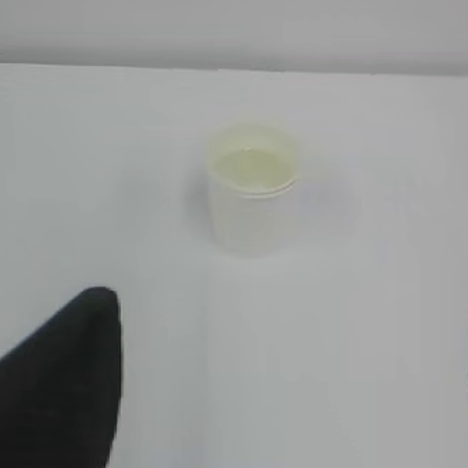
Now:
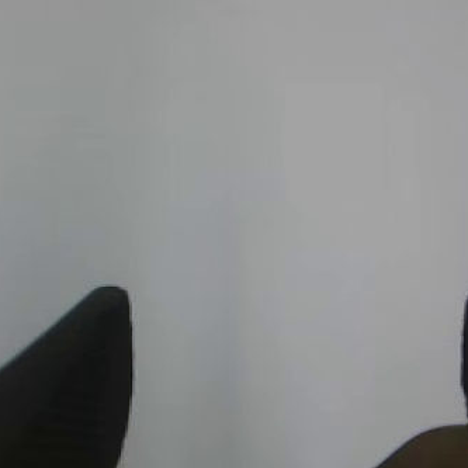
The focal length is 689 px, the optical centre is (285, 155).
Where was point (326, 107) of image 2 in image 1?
[281, 429]
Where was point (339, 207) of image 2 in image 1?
out of view
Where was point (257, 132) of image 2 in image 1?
[209, 460]
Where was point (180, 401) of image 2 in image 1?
out of view
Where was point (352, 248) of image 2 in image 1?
out of view
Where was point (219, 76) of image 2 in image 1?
[173, 395]
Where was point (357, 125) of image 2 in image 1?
[312, 451]
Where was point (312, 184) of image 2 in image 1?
out of view
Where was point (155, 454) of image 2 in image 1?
out of view
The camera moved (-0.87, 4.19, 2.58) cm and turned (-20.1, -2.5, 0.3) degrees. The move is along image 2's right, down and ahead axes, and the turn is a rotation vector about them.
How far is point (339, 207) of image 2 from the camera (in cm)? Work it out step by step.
In image 1: out of view, so can't triangulate
Estimated depth ≈ 40.3 cm
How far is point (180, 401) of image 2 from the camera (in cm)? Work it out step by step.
In image 1: out of view, so can't triangulate
Estimated depth ≈ 35.0 cm
